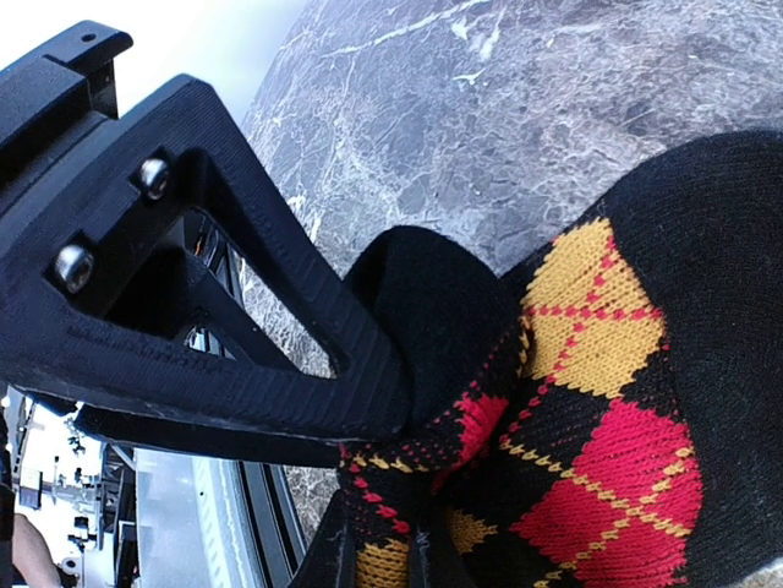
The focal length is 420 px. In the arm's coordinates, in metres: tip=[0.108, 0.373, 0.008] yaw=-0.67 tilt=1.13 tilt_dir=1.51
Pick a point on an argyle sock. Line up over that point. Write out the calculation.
Argyle sock: pixel (627, 468)
Where the gripper would land: (429, 501)
Gap right in the picture: about 0.056 m
Gap up in the picture: about 0.007 m
Picture right, in the arm's axes = (cos(yaw), sin(yaw)) = (cos(-0.67), sin(-0.67)) = (0.784, -0.621)
Picture up, in the arm's axes = (-sin(yaw), cos(yaw)) = (0.621, 0.784)
Move = gap right * picture right + gap up * picture up = 0.056 * (0.784, -0.621) + 0.007 * (0.621, 0.784) = (0.048, -0.029) m
Target = tip + move = (0.108, 0.373) + (0.048, -0.029) = (0.156, 0.344) m
Length of the move = sqrt(0.048^2 + (-0.029)^2) = 0.056 m
Lined up before the move (within 0.02 m)? 0.056 >= 0.02, so no
